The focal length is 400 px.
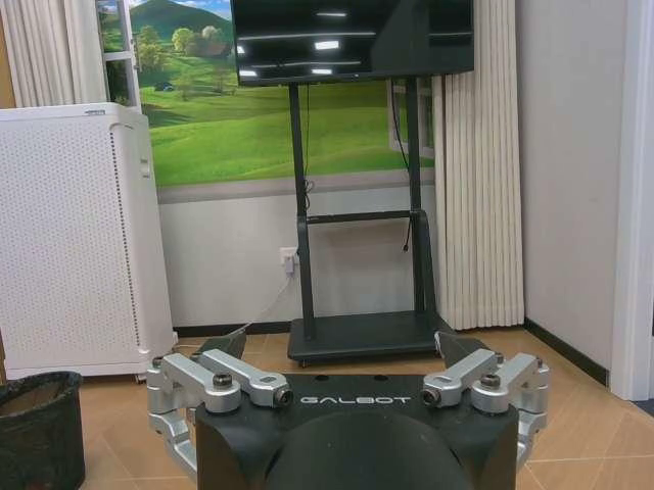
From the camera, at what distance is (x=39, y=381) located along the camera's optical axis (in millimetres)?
1042

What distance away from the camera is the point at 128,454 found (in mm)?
1131

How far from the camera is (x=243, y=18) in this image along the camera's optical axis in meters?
1.550

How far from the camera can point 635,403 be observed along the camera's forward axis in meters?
1.247

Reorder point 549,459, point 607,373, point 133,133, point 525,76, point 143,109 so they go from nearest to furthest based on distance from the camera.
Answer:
point 549,459 → point 607,373 → point 133,133 → point 525,76 → point 143,109

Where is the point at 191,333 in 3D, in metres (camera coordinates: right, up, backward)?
(-0.661, -0.432, -2.025)

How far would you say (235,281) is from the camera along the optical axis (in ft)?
6.524

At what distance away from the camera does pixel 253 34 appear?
1.562 m

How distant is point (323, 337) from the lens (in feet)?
5.555

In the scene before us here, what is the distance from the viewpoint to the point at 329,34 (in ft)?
5.157

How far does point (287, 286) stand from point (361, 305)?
1.240 feet

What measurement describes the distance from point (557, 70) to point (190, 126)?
5.088 feet

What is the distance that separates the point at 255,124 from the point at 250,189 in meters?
0.306

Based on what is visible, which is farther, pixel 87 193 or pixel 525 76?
pixel 525 76

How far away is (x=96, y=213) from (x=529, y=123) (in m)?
1.754

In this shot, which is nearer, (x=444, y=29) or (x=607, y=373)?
(x=607, y=373)

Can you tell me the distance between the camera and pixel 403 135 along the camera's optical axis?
1.860 metres

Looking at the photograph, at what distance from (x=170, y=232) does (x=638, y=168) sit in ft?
6.095

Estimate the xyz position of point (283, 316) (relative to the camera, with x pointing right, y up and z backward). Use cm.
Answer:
(-19.3, -34.5, -201.1)

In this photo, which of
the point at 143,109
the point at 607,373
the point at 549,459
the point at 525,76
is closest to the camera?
the point at 549,459

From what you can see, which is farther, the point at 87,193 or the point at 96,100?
the point at 96,100

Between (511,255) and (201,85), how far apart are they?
5.298ft

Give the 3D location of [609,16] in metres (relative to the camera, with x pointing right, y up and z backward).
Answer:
(0.888, 0.717, -1.227)
